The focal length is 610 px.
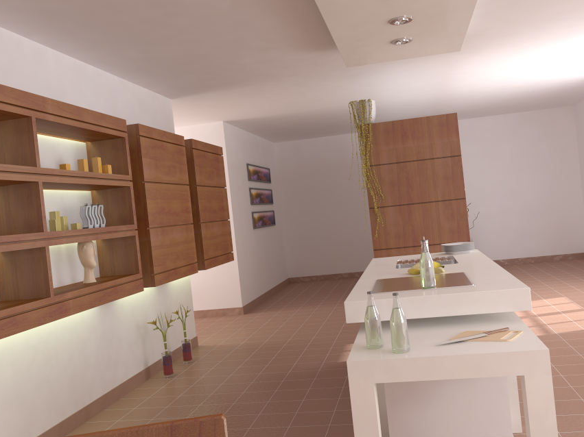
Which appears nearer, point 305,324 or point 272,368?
point 272,368

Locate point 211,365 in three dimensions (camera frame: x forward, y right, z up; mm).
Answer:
(5255, -695, -1264)

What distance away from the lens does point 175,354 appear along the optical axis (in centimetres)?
558

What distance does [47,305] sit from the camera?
3187mm

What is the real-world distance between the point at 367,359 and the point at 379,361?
48 mm

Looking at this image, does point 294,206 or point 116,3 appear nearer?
point 116,3

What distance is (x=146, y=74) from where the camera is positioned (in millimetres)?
5033

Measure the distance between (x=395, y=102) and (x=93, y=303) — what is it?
5184mm

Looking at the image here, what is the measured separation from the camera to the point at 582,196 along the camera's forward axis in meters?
9.79

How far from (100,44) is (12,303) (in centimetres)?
191

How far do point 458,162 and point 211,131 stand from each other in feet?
11.4

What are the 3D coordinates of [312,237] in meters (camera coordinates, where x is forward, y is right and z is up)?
(10.66, 0.36, -0.33)

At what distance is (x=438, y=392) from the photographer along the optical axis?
2.73 meters

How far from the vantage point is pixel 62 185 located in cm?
361

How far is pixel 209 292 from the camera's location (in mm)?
7903

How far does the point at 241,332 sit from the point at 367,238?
4.37m

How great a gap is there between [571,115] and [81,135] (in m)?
8.37

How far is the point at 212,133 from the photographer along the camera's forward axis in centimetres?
784

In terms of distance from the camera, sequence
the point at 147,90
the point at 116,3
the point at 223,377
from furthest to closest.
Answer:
the point at 147,90 > the point at 223,377 > the point at 116,3

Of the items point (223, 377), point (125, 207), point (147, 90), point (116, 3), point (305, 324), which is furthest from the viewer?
point (305, 324)

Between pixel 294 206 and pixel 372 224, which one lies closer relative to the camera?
pixel 372 224

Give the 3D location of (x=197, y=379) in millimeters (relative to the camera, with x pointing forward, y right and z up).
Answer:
(4846, -749, -1274)

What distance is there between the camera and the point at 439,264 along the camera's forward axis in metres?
3.55
